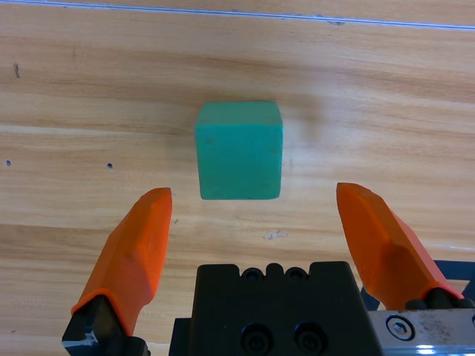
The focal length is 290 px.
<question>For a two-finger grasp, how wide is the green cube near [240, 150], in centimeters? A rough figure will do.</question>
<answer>4 centimeters.</answer>
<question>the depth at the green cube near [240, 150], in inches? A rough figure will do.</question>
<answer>5 inches.</answer>
